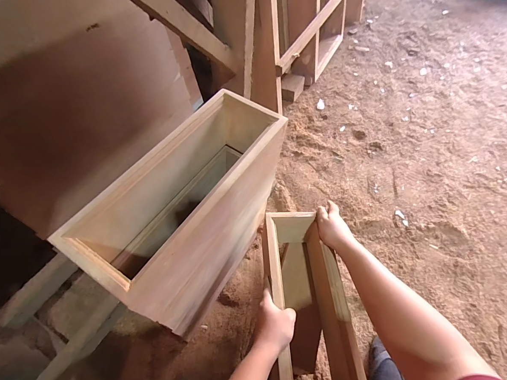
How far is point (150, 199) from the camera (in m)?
0.453
